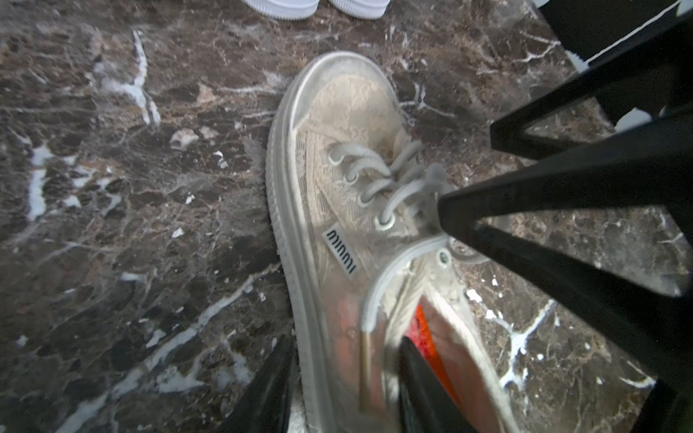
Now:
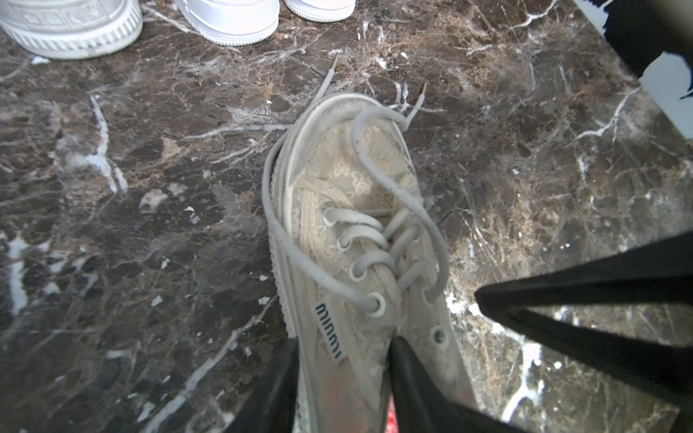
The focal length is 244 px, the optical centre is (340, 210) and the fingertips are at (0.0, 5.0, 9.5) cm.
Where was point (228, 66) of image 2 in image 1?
[267, 34]
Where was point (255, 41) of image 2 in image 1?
[293, 19]
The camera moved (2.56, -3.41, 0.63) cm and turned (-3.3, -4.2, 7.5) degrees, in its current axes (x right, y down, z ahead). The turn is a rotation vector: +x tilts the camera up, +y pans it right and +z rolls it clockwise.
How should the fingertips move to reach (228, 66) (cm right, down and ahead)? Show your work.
In image 1: (267, 34)
Lens distortion: small, but non-square pixels can throw off triangulation
Estimated depth ~ 19.9 cm
Right of the camera ~ -9.1 cm
Down from the camera ~ -11.0 cm
From the fingertips = (right, down, depth) - fingertips = (-9.1, -11.0, 19.9) - (0.0, 5.0, 9.5) = (-9.1, -16.0, 10.4) cm
Between the fingers? no
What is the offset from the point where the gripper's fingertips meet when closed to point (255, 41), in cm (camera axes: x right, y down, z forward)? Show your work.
In image 1: (293, 19)
Lens distortion: small
Without the rotation = (293, 19) rotated by (3.3, 4.2, -7.5) degrees = (283, 6)
Parallax in y = 6 - 41 = -35 px
Pixels from centre = 6 - 210 = -204 px
Depth = (focal length * move down - pixels from centre * move ahead) / parallax = (244 * (-3.41) - (-204) * 0.63) / (-35) = (-832.04 - (-128.52)) / (-35) = -703.52 / (-35) = 20.1 cm
Right of the camera ~ -7.0 cm
Down from the camera ~ -13.0 cm
From the fingertips = (right, down, depth) - fingertips = (-7.0, -13.0, 20.1) - (0.0, 5.0, 9.5) = (-7.0, -18.0, 10.6) cm
Between the fingers? no
